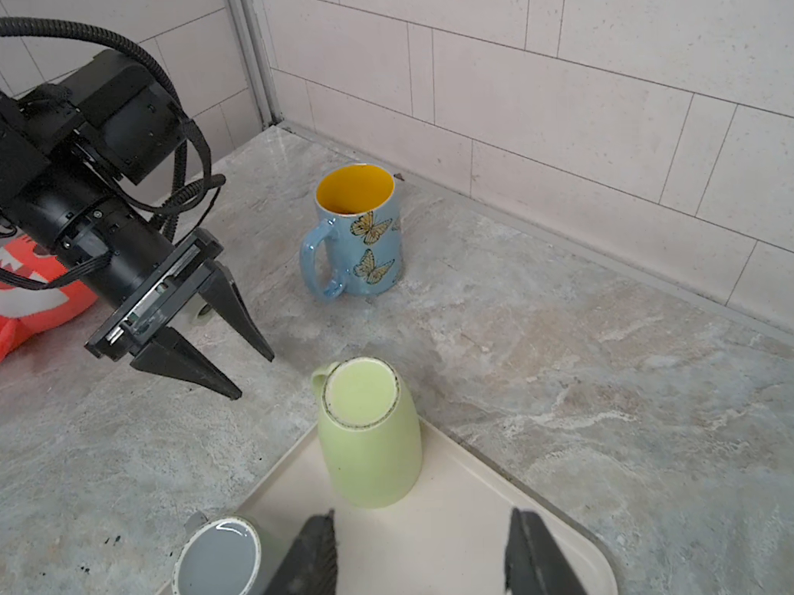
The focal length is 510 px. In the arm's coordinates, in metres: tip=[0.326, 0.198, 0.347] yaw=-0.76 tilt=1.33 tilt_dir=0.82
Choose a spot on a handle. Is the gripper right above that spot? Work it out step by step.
Handle: at (321, 234)
Where the gripper would land: below the picture
Gap right in the picture ≈ -0.107 m
Gap up in the picture ≈ 0.367 m
Picture right, in the arm's axes = (cos(yaw), sin(yaw)) = (cos(-0.76), sin(-0.76)) = (0.725, -0.689)
Picture up, in the arm's axes = (-sin(yaw), cos(yaw)) = (0.689, 0.725)
Move = gap right × picture right + gap up × picture up = -0.107 × (0.725, -0.689) + 0.367 × (0.689, 0.725) = (0.175, 0.340) m
Target = tip + move = (0.326, 0.198) + (0.175, 0.340) = (0.501, 0.538) m
Distance to move = √(0.175² + 0.340²) = 0.382 m
Lined up (within 0.02 m)? 0.382 ≥ 0.02, so no
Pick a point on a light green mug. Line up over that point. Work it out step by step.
Light green mug: at (367, 409)
Where the gripper would land: below the picture
Gap right in the picture ≈ -0.047 m
Gap up in the picture ≈ 0.173 m
Picture right, in the arm's axes = (cos(yaw), sin(yaw)) = (cos(-0.76), sin(-0.76)) = (0.725, -0.689)
Picture up, in the arm's axes = (-sin(yaw), cos(yaw)) = (0.689, 0.725)
Move = gap right × picture right + gap up × picture up = -0.047 × (0.725, -0.689) + 0.173 × (0.689, 0.725) = (0.085, 0.158) m
Target = tip + move = (0.326, 0.198) + (0.085, 0.158) = (0.411, 0.356) m
Distance to move = √(0.085² + 0.158²) = 0.179 m
Already lined up (within 0.02 m)? 0.179 ≥ 0.02, so no
